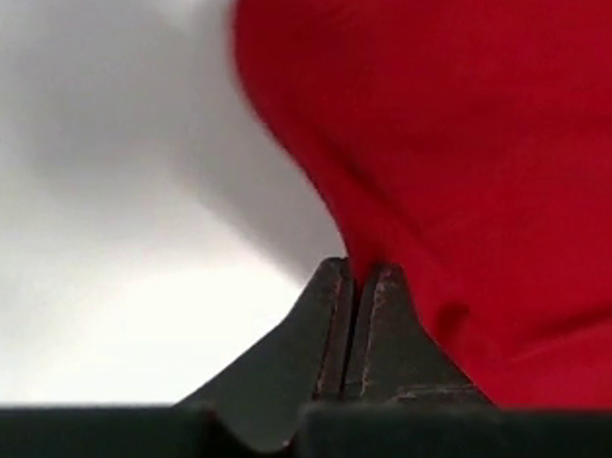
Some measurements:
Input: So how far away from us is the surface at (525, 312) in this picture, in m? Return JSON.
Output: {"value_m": 0.237}
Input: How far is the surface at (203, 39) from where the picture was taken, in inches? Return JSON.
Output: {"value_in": 7.3}
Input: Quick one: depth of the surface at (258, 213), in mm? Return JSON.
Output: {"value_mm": 221}
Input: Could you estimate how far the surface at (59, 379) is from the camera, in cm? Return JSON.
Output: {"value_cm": 26.0}
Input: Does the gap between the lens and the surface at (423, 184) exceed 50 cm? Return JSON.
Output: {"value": false}
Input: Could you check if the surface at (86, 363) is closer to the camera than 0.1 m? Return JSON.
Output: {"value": false}
